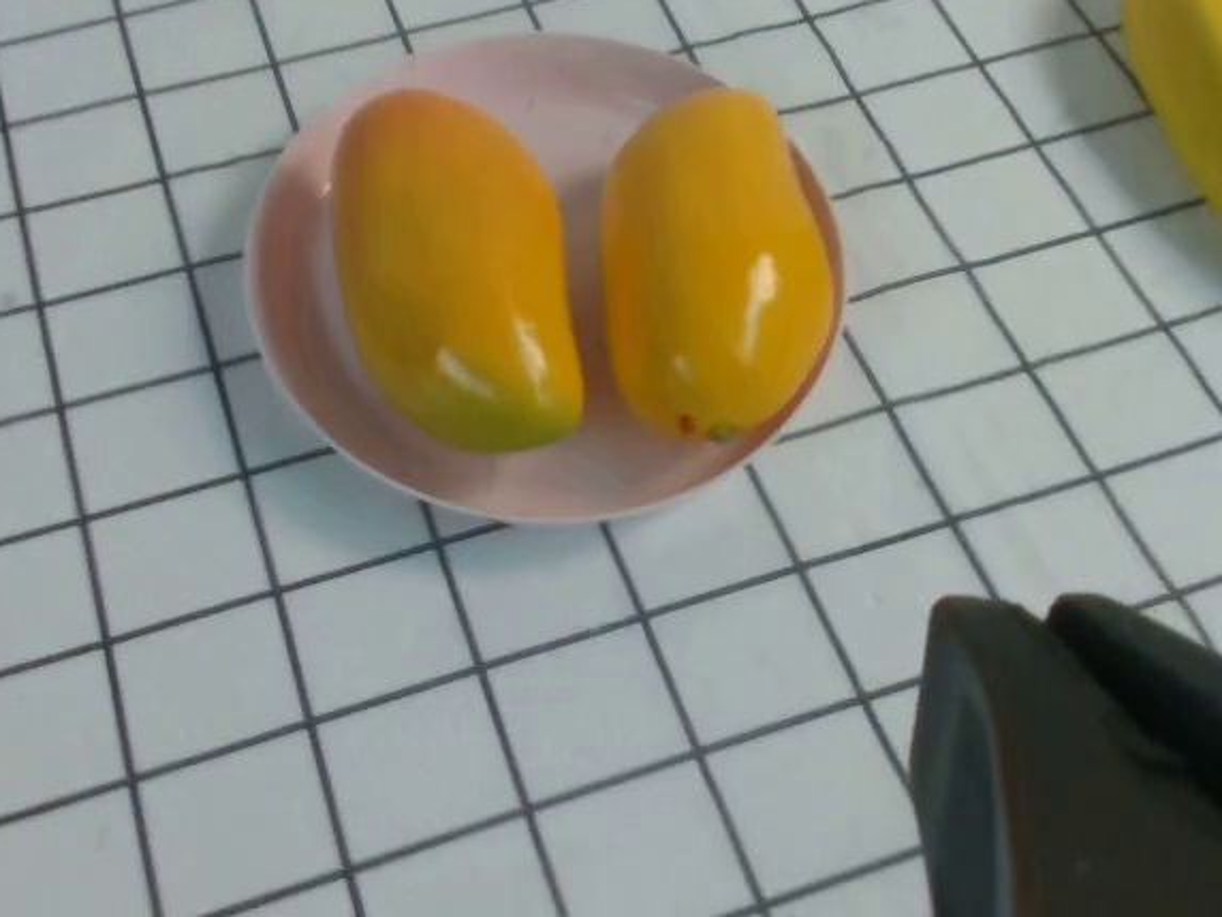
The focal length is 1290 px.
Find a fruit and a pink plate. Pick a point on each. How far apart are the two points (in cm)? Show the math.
Fruit: pixel (449, 263), depth ≈ 35.4 cm
Pink plate: pixel (573, 95), depth ≈ 45.6 cm
Difference in the image plane ≈ 8.2 cm
Depth difference = 45.6 - 35.4 = 10.2 cm
Straight-line distance = √(difference in the image plane² + depth difference²) = √(8.2² + 10.2²) = 13.1 cm
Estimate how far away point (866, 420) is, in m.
0.40
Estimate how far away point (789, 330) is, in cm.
35.4
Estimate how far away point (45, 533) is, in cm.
38.2
